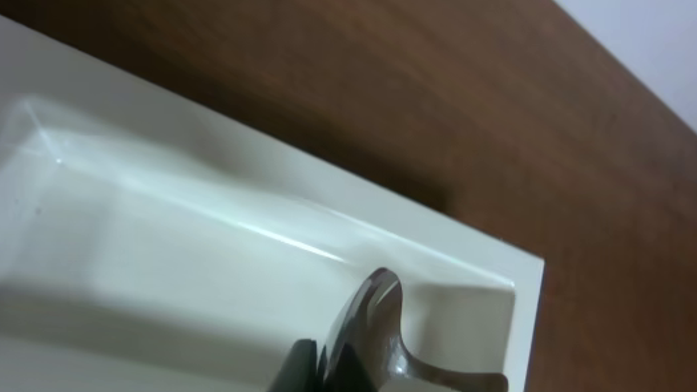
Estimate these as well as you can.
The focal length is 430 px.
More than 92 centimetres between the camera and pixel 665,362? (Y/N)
N
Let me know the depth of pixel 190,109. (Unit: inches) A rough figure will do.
6 inches
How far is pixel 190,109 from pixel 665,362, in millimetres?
453 millimetres
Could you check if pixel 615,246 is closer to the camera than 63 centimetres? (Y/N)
Y
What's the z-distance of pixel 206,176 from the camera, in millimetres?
173 millimetres
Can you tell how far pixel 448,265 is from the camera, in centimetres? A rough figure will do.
23 centimetres
